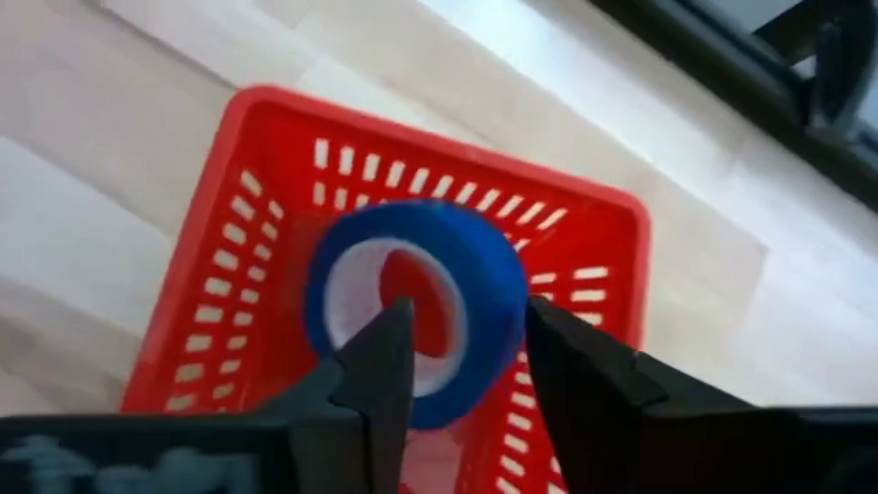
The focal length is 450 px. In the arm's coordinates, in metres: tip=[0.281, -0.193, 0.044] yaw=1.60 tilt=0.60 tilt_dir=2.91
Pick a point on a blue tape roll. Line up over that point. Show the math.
Blue tape roll: pixel (443, 233)
Where the gripper would land: (481, 323)
Gap right in the picture ≈ -0.010 m
Gap up in the picture ≈ 0.021 m
Picture right, in the arm's axes = (cos(yaw), sin(yaw)) = (cos(1.60), sin(1.60)) = (-0.029, 1.000)
Picture up, in the arm's axes = (-sin(yaw), cos(yaw)) = (-1.000, -0.029)
Move = gap right · picture right + gap up · picture up = -0.010 · (-0.029, 1.000) + 0.021 · (-1.000, -0.029) = (-0.021, -0.011) m
Target = tip + move = (0.281, -0.193) + (-0.021, -0.011) = (0.260, -0.204) m
Distance to move = √((-0.021)² + (-0.011)²) = 0.024 m
Lined up to begin with (within 0.02 m)? 0.024 ≥ 0.02, so no
